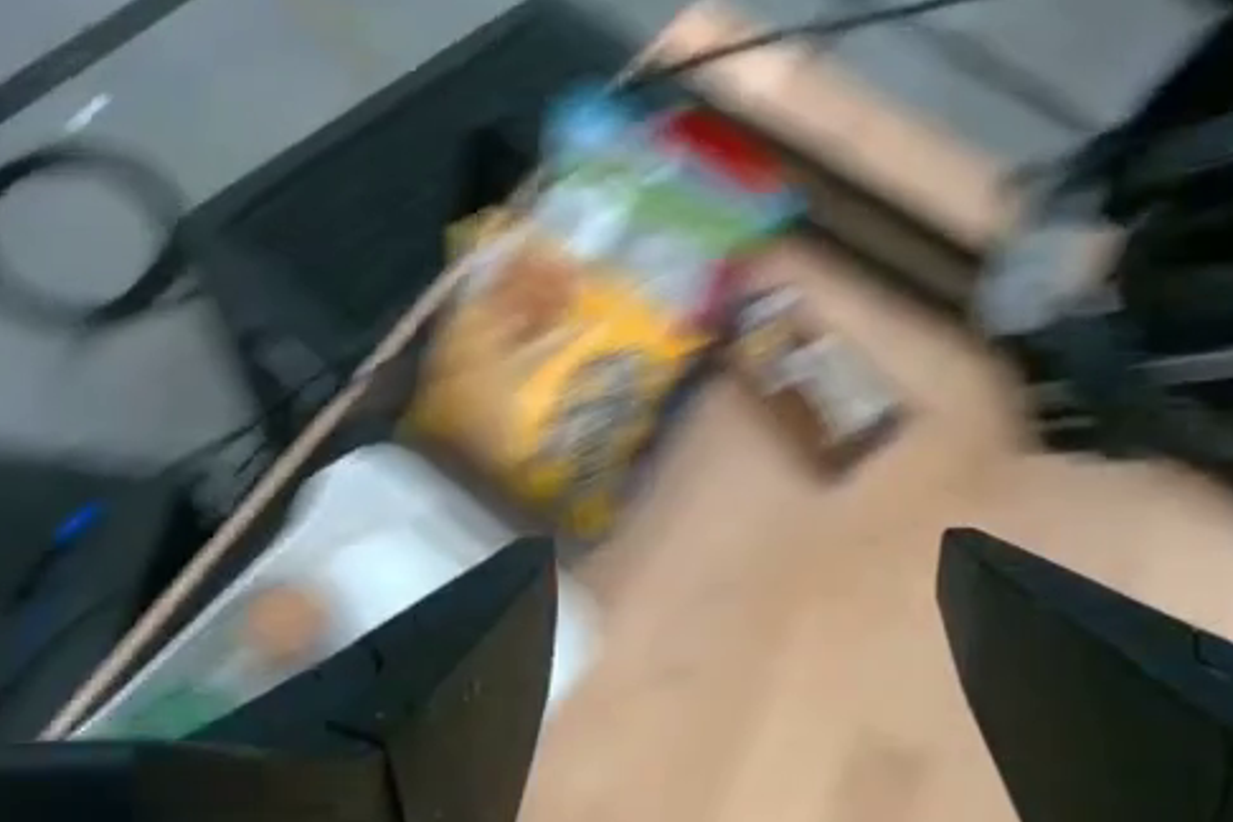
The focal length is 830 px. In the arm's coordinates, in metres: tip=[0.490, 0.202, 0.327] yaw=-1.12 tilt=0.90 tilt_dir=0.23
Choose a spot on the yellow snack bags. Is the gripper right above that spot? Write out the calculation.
Yellow snack bags: at (572, 343)
Where the gripper would land: (509, 794)
Offset right in the image ≈ 0.002 m
Offset up in the image ≈ 0.182 m
Image right, in the arm's axes = (cos(yaw), sin(yaw)) = (cos(-1.12), sin(-1.12)) = (0.436, -0.900)
Image up, in the arm's axes = (-sin(yaw), cos(yaw)) = (0.900, 0.436)
Move = offset right × image right + offset up × image up = 0.002 × (0.436, -0.900) + 0.182 × (0.900, 0.436) = (0.165, 0.078) m
Target = tip + move = (0.490, 0.202) + (0.165, 0.078) = (0.655, 0.280) m
Distance to move = √(0.165² + 0.078²) = 0.183 m
Lined up (within 0.02 m)? 0.183 ≥ 0.02, so no
